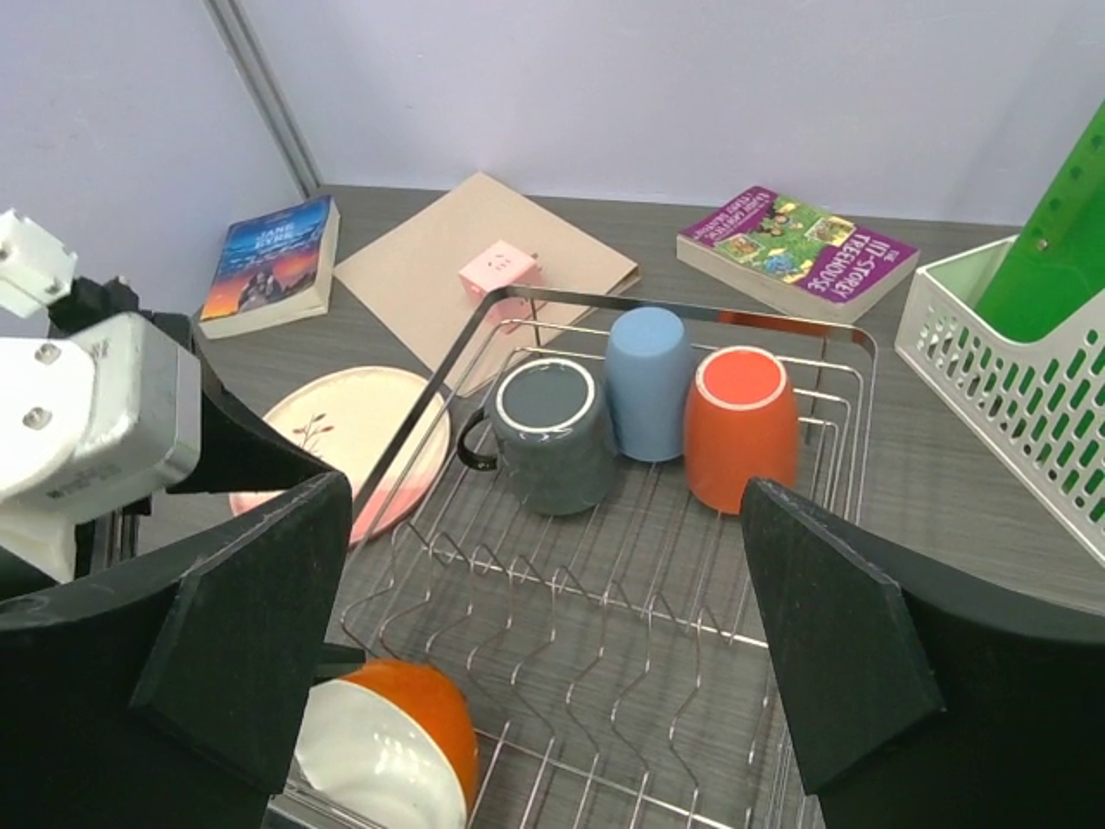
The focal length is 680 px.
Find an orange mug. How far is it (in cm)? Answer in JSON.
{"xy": [743, 406], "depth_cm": 42.0}
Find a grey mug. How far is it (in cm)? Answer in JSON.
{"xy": [546, 410], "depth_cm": 46.6}
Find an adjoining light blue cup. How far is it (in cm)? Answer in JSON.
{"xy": [650, 354], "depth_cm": 46.1}
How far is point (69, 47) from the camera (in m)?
0.672
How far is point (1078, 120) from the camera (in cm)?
59.4
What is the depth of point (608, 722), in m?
0.435
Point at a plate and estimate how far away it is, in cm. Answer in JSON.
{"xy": [342, 415], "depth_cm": 65.1}
